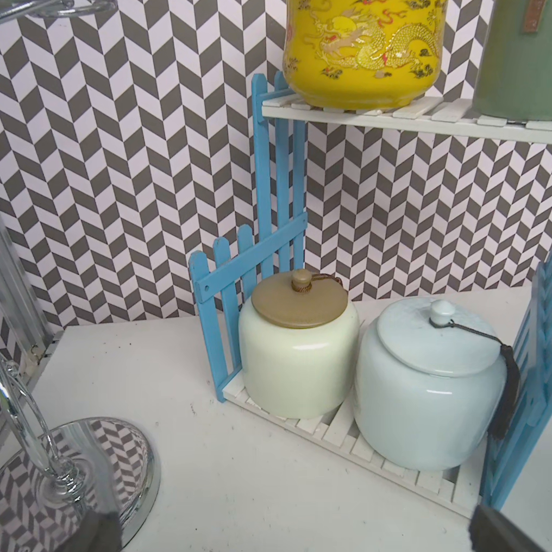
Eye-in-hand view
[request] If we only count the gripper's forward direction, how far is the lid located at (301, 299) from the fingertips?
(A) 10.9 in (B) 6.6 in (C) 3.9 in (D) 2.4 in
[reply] (A) 10.9 in
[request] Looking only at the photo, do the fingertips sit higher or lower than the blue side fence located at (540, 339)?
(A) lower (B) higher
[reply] (A) lower
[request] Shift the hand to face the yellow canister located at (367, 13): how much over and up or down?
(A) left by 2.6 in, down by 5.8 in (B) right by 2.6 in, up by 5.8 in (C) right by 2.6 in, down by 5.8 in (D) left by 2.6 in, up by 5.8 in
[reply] (B) right by 2.6 in, up by 5.8 in
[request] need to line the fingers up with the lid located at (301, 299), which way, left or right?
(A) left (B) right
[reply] (B) right
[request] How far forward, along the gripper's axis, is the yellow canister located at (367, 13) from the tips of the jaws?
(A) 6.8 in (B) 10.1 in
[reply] (B) 10.1 in
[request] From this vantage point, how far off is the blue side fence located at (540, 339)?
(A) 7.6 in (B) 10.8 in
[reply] (B) 10.8 in
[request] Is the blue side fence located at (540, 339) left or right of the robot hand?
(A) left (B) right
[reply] (B) right
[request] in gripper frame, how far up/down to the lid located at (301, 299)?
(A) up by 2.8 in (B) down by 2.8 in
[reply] (B) down by 2.8 in
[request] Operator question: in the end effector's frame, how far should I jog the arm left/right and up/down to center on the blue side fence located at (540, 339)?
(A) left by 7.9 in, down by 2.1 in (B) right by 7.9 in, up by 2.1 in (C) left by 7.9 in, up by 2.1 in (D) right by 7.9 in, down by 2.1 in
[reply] (D) right by 7.9 in, down by 2.1 in
